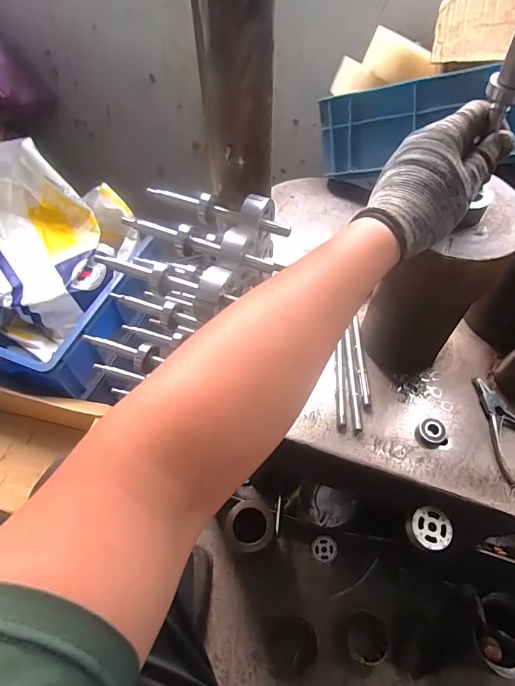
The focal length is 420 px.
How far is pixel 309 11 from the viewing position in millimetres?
822

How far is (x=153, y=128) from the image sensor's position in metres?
1.162

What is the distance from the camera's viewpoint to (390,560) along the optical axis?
0.797m

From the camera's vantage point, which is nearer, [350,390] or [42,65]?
[350,390]

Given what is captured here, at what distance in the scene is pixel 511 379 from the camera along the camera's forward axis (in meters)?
0.528

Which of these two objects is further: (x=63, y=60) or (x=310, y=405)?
(x=63, y=60)

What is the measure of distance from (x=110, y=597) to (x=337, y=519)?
715 millimetres

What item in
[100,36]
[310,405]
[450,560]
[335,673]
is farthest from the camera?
[100,36]

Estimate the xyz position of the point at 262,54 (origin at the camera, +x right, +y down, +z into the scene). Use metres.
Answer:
(0.007, -0.232, 0.355)

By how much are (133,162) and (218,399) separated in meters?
1.209

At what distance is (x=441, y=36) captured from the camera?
0.591m

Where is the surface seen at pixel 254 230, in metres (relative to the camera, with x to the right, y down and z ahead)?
(-0.001, -0.111, 0.426)

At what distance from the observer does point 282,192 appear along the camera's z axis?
2.381 ft

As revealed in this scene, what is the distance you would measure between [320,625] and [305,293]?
73.3 cm

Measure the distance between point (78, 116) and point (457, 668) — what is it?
153.2 centimetres

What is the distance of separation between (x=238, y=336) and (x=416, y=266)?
230 mm

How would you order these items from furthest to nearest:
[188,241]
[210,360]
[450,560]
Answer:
[450,560]
[188,241]
[210,360]

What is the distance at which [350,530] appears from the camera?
83.1 cm

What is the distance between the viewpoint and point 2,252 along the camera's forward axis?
0.912 meters

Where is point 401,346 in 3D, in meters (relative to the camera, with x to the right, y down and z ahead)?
(0.189, 0.006, 0.528)

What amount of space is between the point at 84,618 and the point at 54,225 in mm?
934

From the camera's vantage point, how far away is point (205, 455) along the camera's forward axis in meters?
0.228

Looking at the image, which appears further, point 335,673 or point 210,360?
point 335,673
